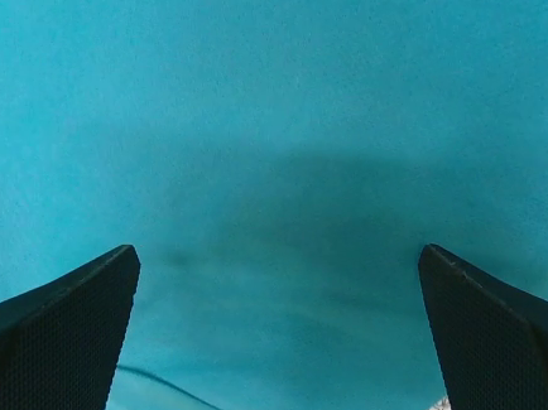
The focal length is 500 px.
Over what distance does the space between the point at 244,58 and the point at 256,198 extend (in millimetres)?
44

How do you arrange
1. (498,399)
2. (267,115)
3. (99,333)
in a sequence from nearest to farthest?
(498,399) < (99,333) < (267,115)

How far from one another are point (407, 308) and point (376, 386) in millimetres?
34

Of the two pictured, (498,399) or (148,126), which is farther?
(148,126)

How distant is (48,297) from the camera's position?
4.02 inches

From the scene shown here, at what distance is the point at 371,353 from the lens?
0.562 feet

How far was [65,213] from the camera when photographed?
181 millimetres

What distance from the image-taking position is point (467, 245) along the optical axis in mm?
148

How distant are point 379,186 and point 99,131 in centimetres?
9.3

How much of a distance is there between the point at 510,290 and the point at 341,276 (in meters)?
0.064

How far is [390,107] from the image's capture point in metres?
0.138

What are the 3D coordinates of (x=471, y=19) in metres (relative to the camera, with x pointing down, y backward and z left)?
(-0.047, -0.123, -0.050)

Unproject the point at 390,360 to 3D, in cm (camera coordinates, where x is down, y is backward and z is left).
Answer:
(5.3, -17.1, -4.0)

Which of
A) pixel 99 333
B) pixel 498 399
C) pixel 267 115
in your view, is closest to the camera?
pixel 498 399

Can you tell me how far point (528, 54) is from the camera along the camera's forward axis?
12.3cm

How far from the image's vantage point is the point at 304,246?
16.2 centimetres

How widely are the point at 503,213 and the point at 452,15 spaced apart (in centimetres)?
5.8

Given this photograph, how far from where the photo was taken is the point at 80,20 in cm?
15.0

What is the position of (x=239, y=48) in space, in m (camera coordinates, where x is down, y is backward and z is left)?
(-0.045, -0.142, 0.010)

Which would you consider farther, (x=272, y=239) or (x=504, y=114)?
(x=272, y=239)

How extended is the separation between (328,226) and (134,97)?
7.4 centimetres

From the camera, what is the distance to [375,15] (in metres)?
0.129

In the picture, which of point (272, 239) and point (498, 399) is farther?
point (272, 239)
